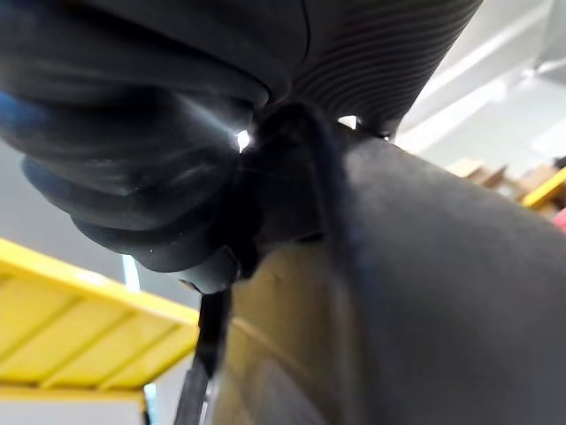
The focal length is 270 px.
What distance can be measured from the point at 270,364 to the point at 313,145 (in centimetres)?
5.3

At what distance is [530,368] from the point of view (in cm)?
3.7

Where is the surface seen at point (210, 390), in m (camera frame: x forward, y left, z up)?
(0.089, 0.023, -0.056)

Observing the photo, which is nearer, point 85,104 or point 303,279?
point 85,104

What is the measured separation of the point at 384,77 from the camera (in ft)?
0.209

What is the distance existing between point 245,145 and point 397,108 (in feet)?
0.148

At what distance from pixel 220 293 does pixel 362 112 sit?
0.069m

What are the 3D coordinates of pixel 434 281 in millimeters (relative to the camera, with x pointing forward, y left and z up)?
(45, -26, -10)

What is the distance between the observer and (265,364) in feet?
0.217

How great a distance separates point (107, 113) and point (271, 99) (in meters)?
0.030

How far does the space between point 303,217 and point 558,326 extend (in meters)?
0.048

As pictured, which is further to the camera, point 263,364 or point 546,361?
point 263,364

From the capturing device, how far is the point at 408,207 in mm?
52

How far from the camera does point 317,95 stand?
0.064m

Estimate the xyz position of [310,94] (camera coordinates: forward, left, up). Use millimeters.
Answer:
(64, -8, 31)

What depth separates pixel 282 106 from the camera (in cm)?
6.7

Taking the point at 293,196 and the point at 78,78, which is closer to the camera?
the point at 78,78

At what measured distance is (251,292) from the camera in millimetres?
76

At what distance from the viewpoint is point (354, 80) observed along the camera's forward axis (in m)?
0.063

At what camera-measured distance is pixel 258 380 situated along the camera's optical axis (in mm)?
68
